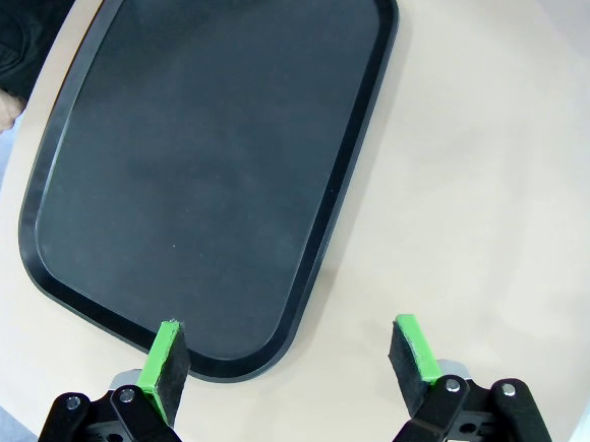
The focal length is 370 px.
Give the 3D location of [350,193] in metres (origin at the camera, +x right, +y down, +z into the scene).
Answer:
(0.039, -0.019, 0.254)

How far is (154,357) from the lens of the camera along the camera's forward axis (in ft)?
0.359

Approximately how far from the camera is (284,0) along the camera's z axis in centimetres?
26.3

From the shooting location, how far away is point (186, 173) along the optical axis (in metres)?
0.265

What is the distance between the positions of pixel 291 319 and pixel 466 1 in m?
0.292

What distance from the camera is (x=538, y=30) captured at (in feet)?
0.785

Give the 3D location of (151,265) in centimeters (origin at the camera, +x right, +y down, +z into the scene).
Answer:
(-11.0, 3.4, 26.5)

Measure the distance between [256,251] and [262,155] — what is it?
0.068 metres

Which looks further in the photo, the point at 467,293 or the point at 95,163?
the point at 95,163

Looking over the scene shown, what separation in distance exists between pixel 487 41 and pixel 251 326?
0.290m

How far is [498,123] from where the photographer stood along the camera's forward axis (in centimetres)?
24.2

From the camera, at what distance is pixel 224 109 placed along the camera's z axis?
0.866 ft

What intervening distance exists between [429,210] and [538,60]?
0.168 metres

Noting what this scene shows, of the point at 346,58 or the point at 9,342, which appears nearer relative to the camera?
the point at 346,58

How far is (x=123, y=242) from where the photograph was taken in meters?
0.269

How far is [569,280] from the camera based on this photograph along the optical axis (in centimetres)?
23.0

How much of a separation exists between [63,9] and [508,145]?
489 mm

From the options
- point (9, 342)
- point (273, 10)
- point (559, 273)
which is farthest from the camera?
point (9, 342)

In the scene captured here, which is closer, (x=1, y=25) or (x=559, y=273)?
(x=559, y=273)

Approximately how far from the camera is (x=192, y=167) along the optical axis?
0.265 metres

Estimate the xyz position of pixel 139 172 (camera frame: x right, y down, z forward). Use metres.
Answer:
(-0.121, -0.039, 0.270)

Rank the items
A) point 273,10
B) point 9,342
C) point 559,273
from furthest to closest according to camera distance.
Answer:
point 9,342 → point 273,10 → point 559,273

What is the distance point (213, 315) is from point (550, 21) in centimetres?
38.2
